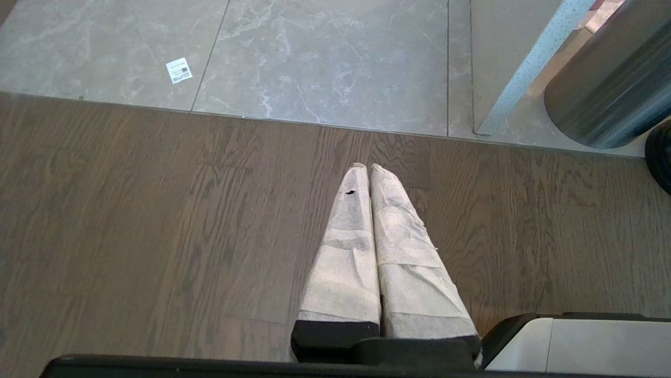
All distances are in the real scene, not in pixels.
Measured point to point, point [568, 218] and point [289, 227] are 600 mm apart.
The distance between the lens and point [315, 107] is 840 mm.
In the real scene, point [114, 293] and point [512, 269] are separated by 812 mm, point to point.
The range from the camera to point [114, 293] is 687 mm.
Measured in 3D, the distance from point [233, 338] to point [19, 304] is 445 mm.
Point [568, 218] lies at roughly 726 mm from the camera.
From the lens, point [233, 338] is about 653 mm away.
